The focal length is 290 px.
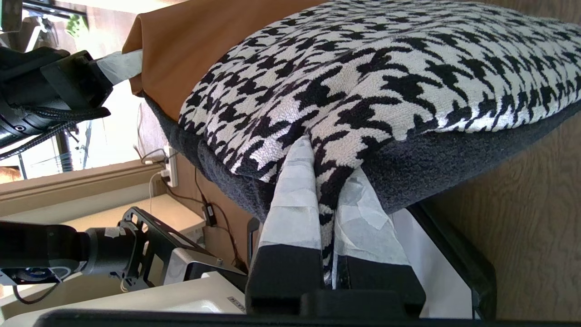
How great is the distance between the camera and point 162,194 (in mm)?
1552

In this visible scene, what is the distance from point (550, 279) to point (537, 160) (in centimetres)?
22.3

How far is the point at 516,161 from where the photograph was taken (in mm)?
531

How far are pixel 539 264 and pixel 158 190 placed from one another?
153.7 centimetres

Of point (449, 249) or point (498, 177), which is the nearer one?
point (449, 249)

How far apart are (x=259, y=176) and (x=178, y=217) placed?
4.278 ft

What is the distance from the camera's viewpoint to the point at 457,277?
1.297ft

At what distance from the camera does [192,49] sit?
0.305 m

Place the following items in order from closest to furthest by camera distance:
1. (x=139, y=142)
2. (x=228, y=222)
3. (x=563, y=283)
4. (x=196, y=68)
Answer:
(x=196, y=68) < (x=563, y=283) < (x=228, y=222) < (x=139, y=142)

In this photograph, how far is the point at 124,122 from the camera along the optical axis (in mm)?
1900

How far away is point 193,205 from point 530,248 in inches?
49.10

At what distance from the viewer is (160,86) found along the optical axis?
29.9 centimetres

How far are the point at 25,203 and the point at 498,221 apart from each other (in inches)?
62.58

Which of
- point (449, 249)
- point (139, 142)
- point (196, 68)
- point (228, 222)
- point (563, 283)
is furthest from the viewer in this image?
point (139, 142)

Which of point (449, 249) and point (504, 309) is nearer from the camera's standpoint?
point (449, 249)

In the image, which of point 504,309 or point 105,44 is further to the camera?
point 105,44

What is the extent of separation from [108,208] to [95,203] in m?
0.062

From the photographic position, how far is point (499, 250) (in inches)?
22.64

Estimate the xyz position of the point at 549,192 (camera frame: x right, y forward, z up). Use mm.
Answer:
(450, 506, -47)

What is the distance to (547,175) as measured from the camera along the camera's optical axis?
1.651 feet

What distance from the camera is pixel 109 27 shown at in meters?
1.727

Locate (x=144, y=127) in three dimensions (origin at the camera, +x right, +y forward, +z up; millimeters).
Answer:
(-860, 1699, 222)

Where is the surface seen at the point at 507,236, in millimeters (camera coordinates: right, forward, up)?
(417, 561, -138)
